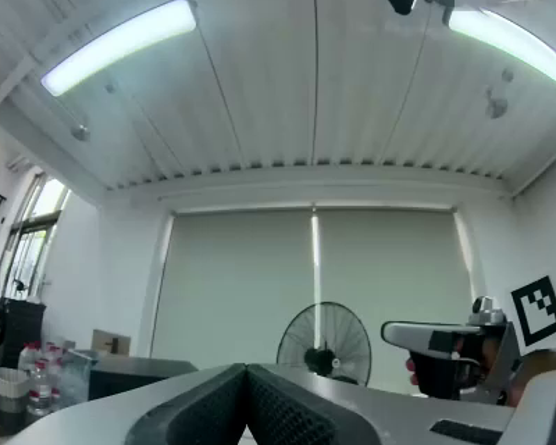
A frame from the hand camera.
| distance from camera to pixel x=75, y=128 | 3.8 feet |
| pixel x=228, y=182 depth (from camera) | 7.5 feet |
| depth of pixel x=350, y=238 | 7.3 feet |
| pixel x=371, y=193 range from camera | 7.4 feet |
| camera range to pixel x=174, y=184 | 7.7 feet |
